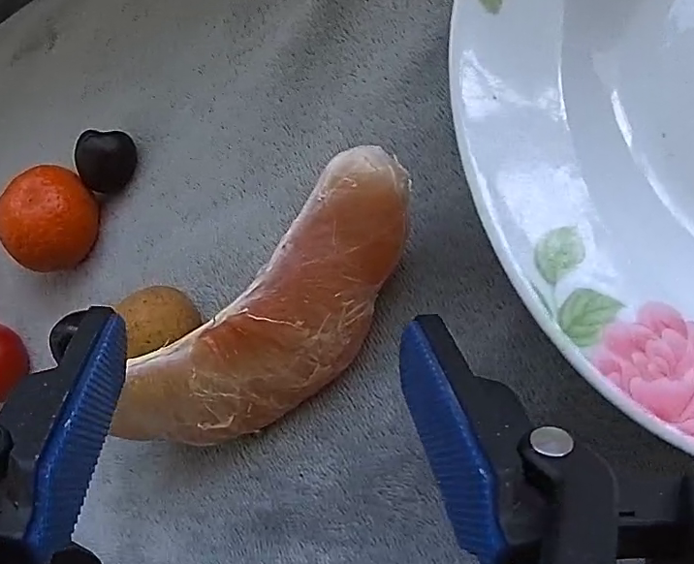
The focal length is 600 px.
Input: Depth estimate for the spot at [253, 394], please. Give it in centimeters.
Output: 15.1 centimeters
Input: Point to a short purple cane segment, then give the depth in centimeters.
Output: The camera can't see the short purple cane segment from here.
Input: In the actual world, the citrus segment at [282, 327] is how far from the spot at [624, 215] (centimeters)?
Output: 8.3 centimeters
